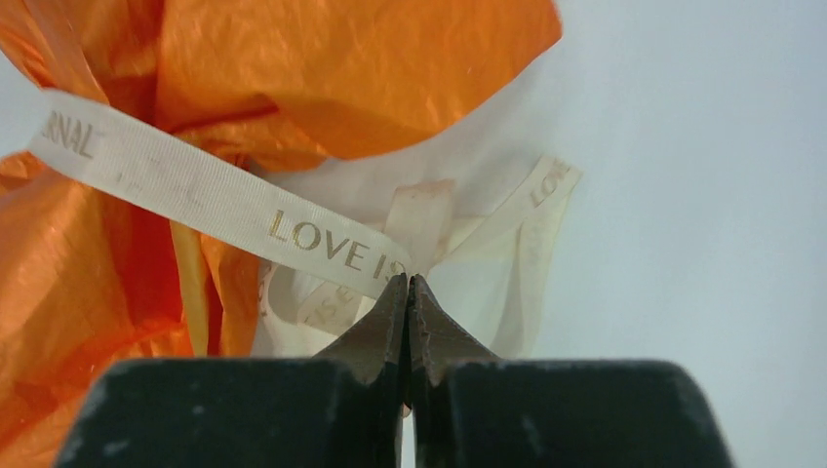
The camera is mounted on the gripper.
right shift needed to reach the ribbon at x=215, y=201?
nope

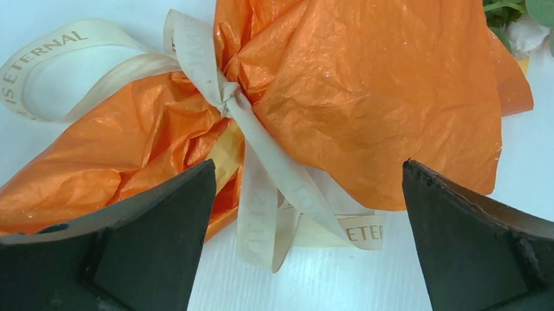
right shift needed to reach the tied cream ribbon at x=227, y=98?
nope

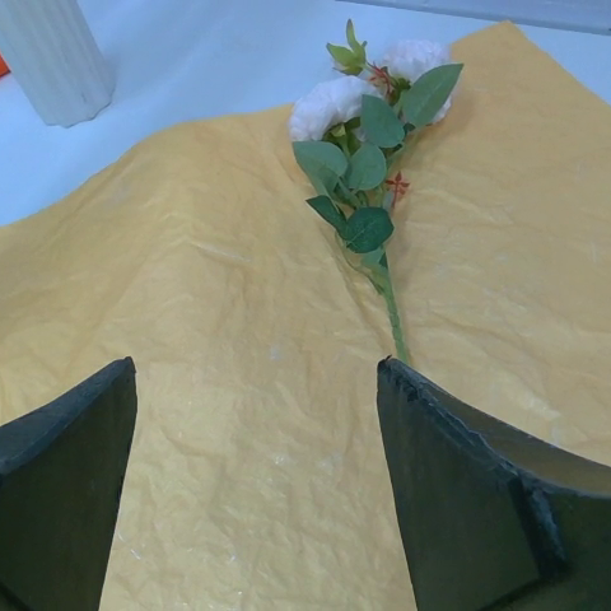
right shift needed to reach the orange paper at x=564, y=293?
yep

